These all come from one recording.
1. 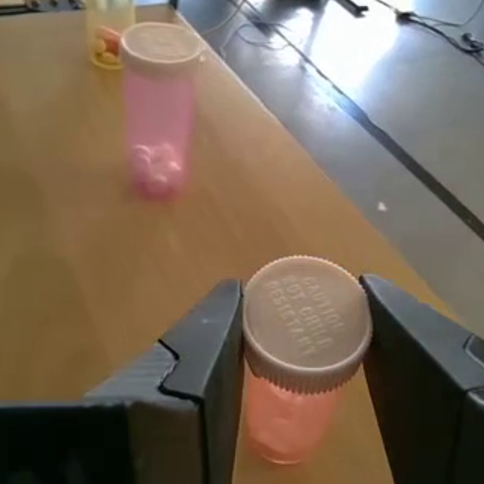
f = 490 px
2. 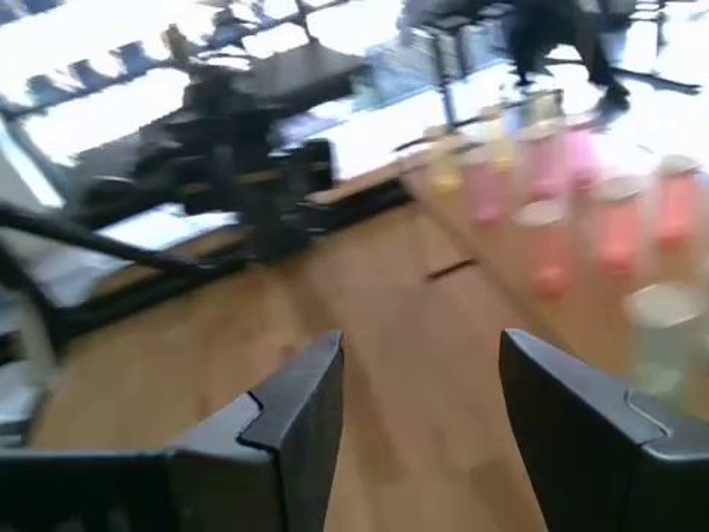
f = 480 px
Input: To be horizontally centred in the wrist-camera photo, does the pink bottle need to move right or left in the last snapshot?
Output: left
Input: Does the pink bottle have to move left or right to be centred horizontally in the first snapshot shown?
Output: right
